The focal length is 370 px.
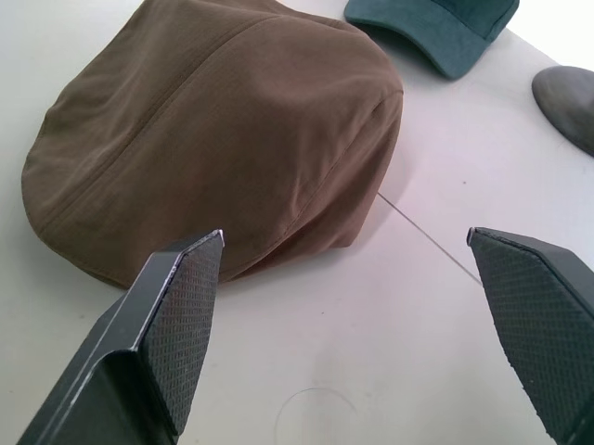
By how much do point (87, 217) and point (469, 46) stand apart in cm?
44.0

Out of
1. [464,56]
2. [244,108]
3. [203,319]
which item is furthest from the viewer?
[464,56]

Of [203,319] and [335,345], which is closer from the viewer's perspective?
[203,319]

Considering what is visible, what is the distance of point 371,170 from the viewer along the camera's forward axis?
0.728 ft

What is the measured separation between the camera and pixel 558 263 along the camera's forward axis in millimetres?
72

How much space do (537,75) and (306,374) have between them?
49.7cm

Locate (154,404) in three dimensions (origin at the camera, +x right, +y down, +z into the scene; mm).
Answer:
(-24, 31, 62)

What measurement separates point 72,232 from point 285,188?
0.11 meters

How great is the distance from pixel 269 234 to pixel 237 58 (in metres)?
0.09

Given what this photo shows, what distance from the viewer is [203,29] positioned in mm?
187

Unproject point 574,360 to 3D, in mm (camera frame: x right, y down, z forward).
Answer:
(49, 24, 63)

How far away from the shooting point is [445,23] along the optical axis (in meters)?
0.41

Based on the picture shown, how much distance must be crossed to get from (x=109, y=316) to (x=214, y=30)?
0.17 m

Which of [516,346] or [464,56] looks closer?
[516,346]

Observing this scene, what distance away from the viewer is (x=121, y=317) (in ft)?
0.20

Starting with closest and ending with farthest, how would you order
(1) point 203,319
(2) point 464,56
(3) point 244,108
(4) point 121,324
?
(4) point 121,324 < (1) point 203,319 < (3) point 244,108 < (2) point 464,56

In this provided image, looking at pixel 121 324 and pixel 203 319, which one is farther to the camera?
pixel 203 319

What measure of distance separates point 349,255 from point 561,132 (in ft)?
1.16

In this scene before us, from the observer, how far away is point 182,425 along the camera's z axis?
2.70 inches

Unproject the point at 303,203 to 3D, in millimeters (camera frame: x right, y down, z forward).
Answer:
(6, -10, 190)

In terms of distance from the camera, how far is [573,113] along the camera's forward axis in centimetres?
42.5

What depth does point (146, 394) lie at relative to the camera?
0.06 meters

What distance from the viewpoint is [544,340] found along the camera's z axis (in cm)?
7.0
